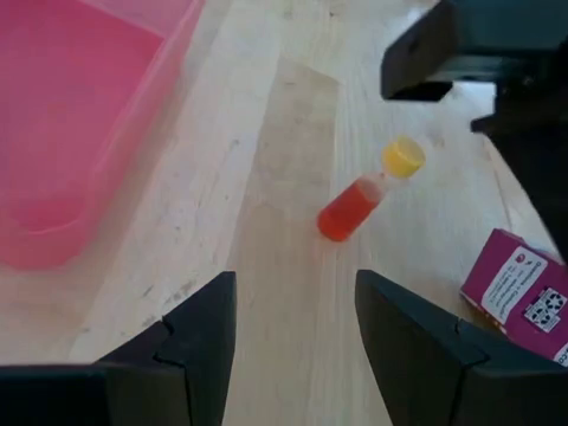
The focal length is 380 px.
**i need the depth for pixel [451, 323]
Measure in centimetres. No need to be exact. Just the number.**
7

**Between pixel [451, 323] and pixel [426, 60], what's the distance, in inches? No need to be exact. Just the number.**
3

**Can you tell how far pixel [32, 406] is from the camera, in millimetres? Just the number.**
35

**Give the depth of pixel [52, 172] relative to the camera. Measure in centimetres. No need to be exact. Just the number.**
16

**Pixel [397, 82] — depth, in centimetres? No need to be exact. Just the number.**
14

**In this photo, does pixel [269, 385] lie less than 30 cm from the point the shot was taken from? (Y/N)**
Y

